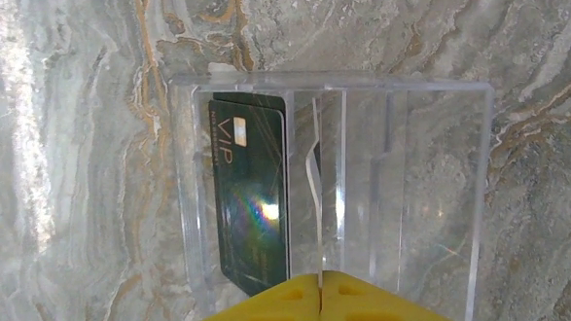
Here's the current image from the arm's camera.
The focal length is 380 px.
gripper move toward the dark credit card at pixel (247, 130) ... 2.6 cm to the left; 1.4 cm up; 6.5 cm forward
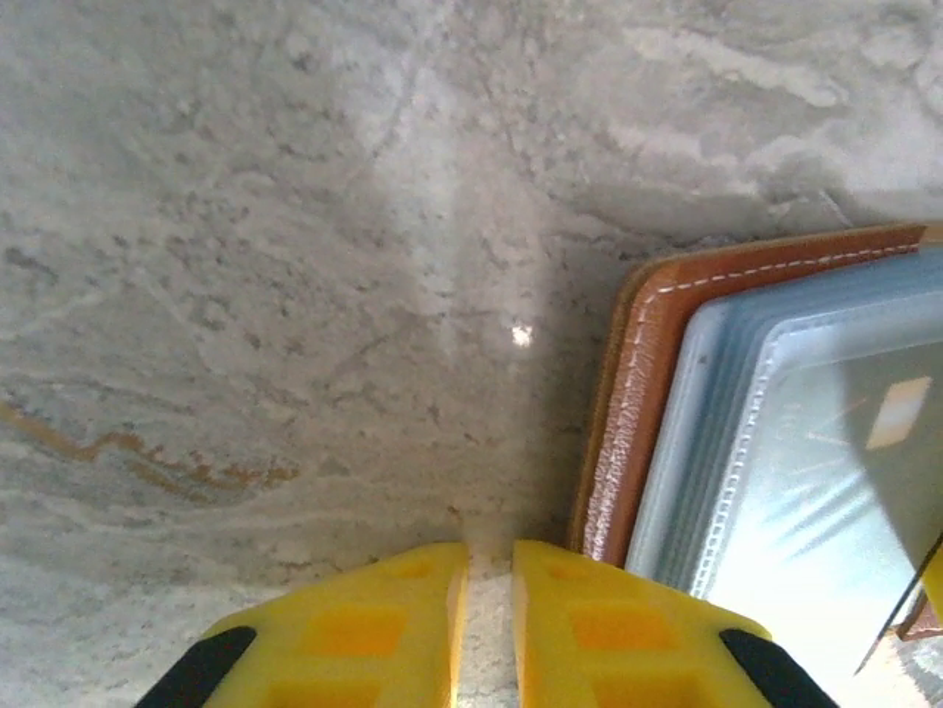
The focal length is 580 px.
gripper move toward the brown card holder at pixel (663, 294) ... 2.0 cm to the right; 4.9 cm up; 0.5 cm back
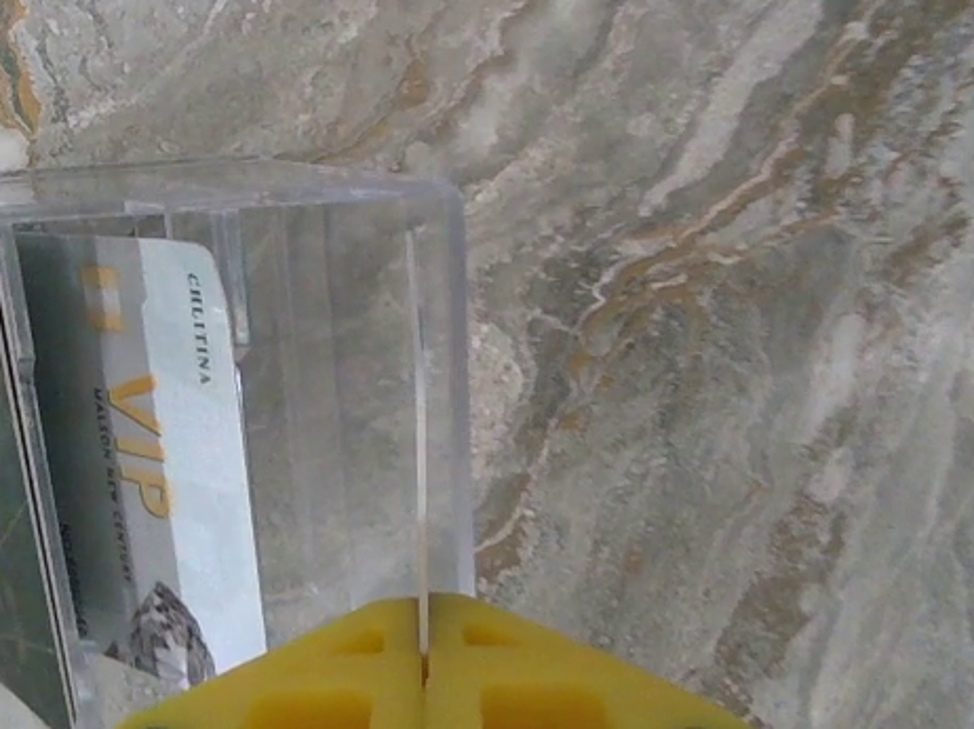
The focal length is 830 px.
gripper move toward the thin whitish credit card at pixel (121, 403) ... 4.6 cm to the left; 0.3 cm up; 4.2 cm forward
